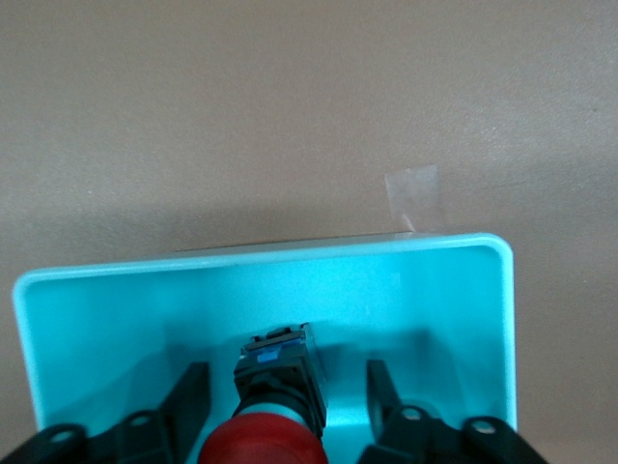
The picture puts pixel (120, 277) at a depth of 15.2 cm.
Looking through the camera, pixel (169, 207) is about 18.0 cm away.
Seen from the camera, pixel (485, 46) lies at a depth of 16.6 cm.
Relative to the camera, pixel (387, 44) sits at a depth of 16.7 cm.
